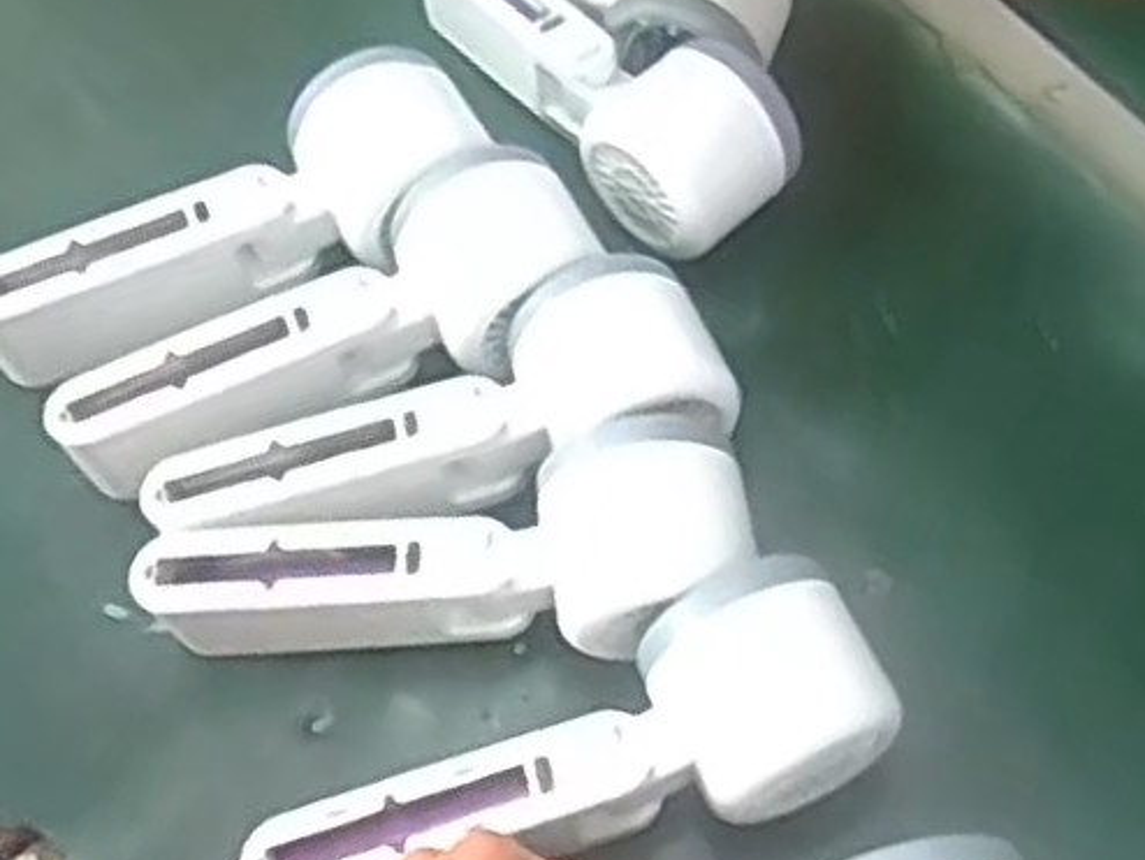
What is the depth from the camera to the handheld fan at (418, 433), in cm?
43.9
